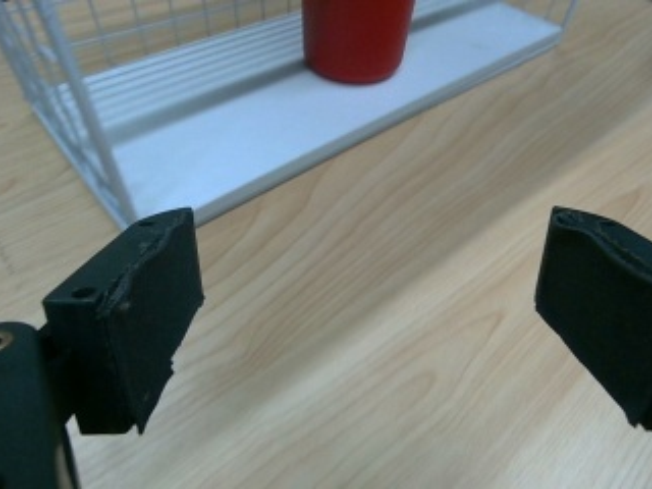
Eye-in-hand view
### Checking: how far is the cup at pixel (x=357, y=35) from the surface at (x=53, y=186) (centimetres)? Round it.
~21 cm

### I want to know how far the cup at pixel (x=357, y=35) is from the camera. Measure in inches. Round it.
~11 in

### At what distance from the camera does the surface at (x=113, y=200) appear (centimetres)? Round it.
~24 cm

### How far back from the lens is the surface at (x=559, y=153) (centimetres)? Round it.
~30 cm

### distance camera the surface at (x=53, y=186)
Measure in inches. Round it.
~10 in

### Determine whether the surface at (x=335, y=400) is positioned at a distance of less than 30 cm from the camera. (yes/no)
yes

